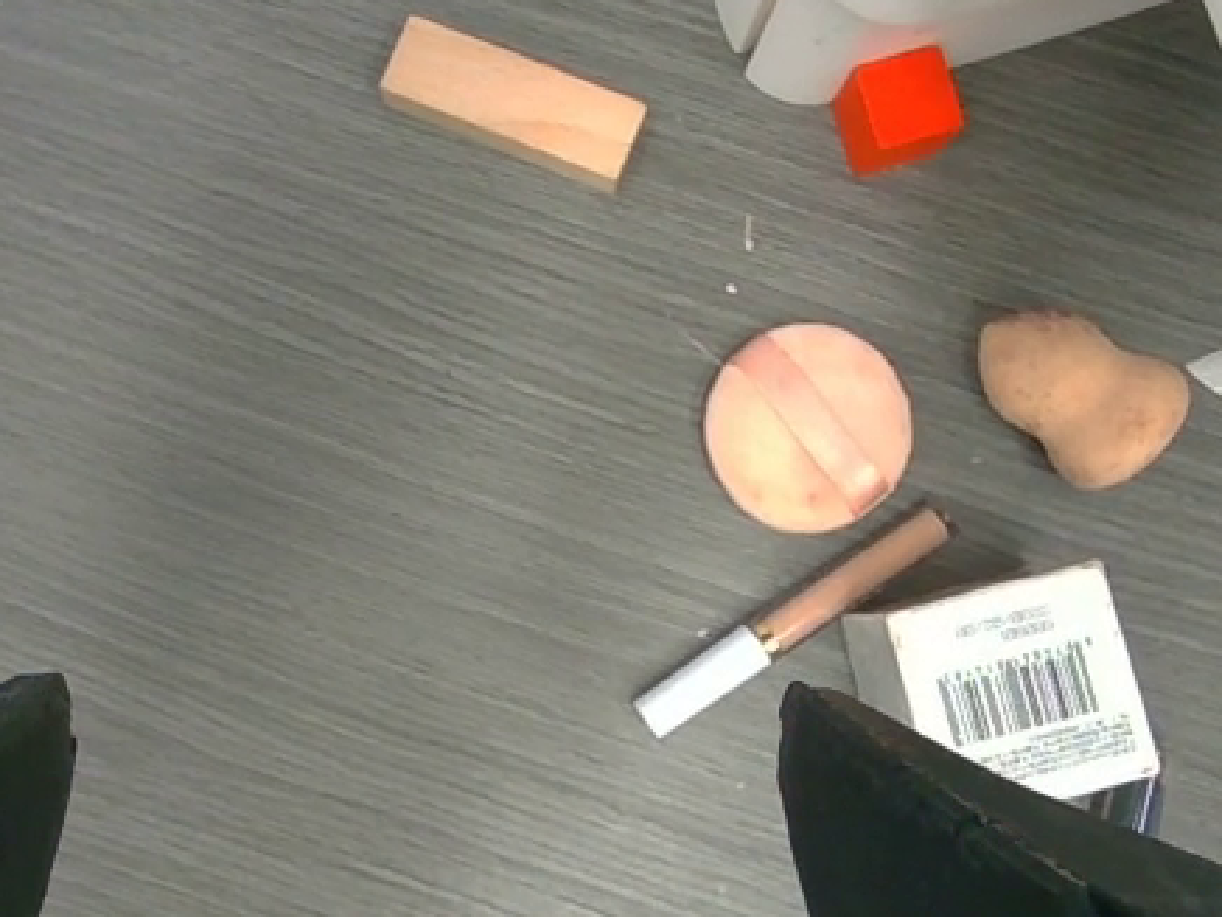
If something is placed just left of the round peach puff in the picture, is it on the side of the round peach puff that faces the peach teardrop sponge?
Options: yes | no
no
If you edit the photo so the peach teardrop sponge and the white cap near (704, 682) trade places, would the peach teardrop sponge then be on the right or left of the white cap near (704, 682)?
Options: right | left
left
A vertical line sweeps across the photo from left to right. Which does it reach last, the round peach puff or the pale wooden block near (517, 99)?
Options: the round peach puff | the pale wooden block
the round peach puff
